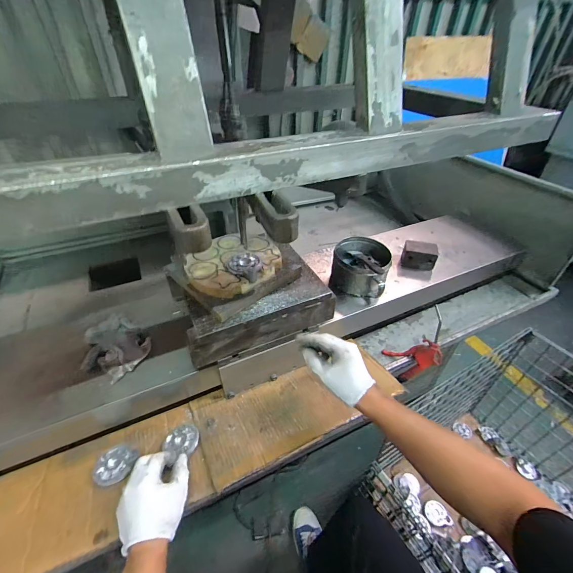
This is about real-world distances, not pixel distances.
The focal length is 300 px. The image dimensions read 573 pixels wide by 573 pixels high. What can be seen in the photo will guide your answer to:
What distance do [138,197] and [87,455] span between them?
1.672 ft

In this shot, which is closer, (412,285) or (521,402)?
(412,285)

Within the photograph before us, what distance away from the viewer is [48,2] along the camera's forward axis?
37.7 cm

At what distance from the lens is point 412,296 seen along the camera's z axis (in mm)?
831

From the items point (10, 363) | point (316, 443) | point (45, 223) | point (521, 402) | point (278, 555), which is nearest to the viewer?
point (45, 223)

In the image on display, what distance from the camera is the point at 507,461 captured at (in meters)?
1.155

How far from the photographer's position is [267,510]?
1072 millimetres

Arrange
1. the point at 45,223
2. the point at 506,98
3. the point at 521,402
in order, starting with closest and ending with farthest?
1. the point at 45,223
2. the point at 506,98
3. the point at 521,402

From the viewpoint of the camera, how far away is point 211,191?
0.971ft

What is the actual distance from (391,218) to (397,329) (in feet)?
2.130

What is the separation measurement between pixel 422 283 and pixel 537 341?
48.6cm

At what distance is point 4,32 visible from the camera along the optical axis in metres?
0.389

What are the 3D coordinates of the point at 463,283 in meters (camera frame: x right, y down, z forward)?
(0.458, -0.008, 0.784)

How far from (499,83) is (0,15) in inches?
25.74

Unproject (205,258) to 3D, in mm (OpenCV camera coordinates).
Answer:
(-156, -54, 582)

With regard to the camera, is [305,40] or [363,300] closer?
[363,300]

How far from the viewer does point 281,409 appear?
586 millimetres

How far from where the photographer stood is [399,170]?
1194 mm

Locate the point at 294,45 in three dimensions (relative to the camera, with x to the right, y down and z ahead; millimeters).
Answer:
(32, -975, 1228)

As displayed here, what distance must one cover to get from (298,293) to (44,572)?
0.523m

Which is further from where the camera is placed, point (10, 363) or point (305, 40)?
point (305, 40)

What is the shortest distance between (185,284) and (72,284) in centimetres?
59.9

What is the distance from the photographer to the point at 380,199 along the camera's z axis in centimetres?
132.1
